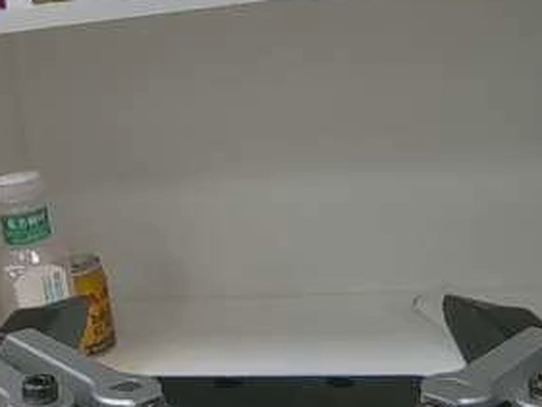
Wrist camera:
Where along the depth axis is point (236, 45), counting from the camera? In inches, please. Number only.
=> 30.7
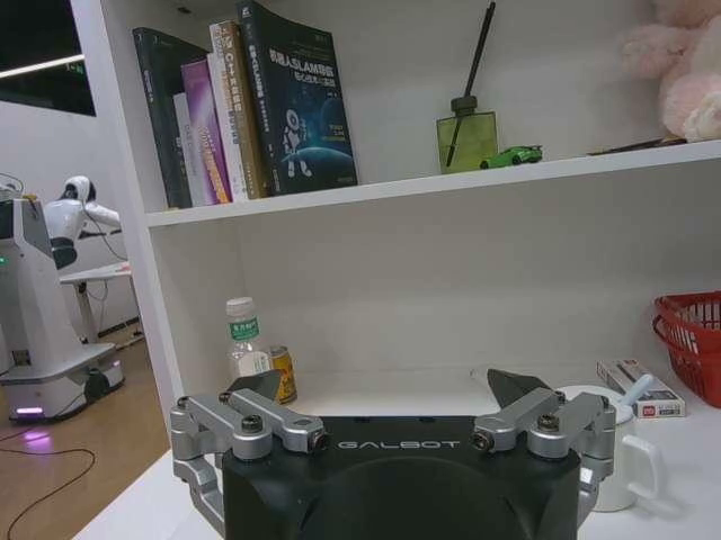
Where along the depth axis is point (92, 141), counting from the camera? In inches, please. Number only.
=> 161.3
